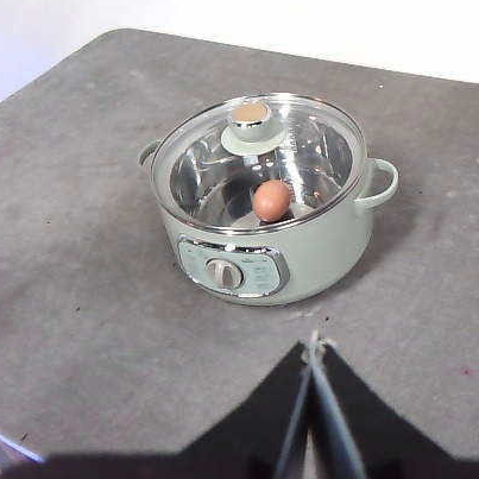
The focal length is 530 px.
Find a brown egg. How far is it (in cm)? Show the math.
Location: (272, 197)
Endpoints: (253, 200), (289, 200)
Apparent span = 289 - 253 = 36 px
Real span ≈ 4.2 cm
Distance = focal length × real span / apparent span = 530 × 4.2 / 36 = 61.8 cm
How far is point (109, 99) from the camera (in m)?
0.954
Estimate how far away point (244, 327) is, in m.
0.603
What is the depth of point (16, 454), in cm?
53.5
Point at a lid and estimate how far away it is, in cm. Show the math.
Location: (253, 139)
Endpoints: (154, 186), (362, 140)
Apparent span = √((362 - 154)² + (186 - 140)²) = 213 px
Real span ≈ 23.3 cm
Distance = focal length × real span / apparent span = 530 × 23.3 / 213 = 58.0 cm
